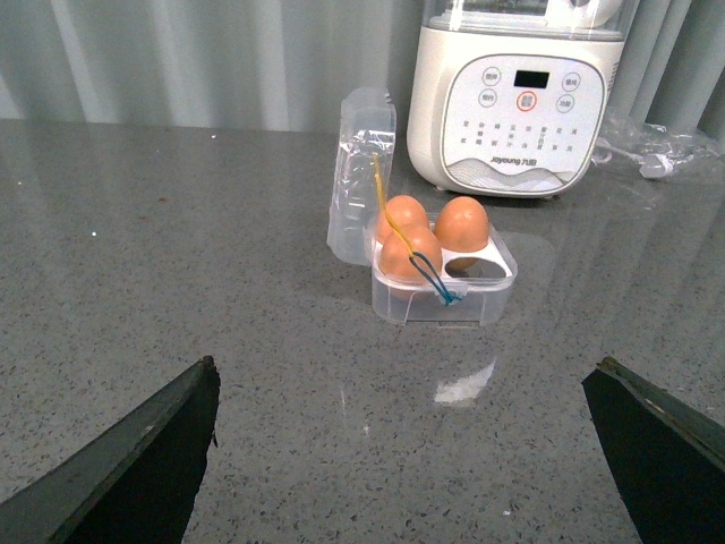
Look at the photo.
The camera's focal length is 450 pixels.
sideways move to the egg near <403, 209>: 2.2 cm to the right
the egg near <403, 209> depth along approach from the jaw tips: 23.5 cm
